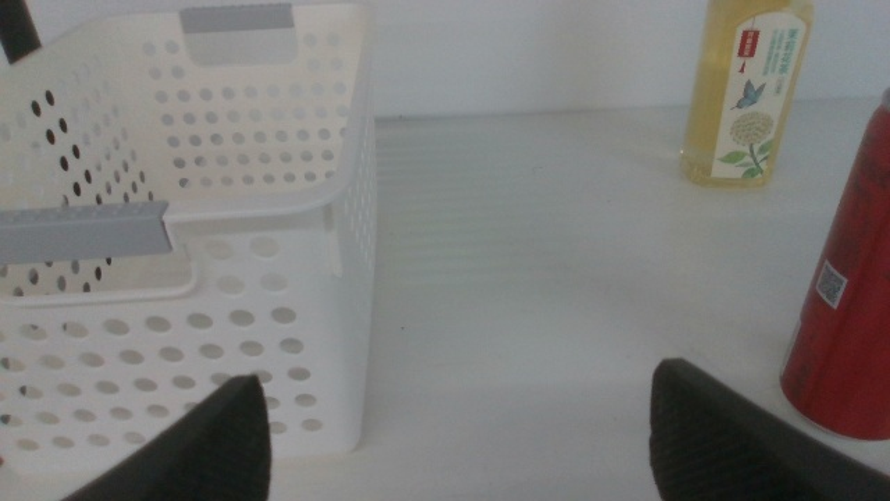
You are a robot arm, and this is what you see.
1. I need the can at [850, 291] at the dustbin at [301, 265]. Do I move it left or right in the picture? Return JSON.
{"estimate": "left"}
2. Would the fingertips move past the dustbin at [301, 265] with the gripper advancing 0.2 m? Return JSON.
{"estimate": true}
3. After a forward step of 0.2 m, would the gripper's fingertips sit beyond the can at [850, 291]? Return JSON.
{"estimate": true}
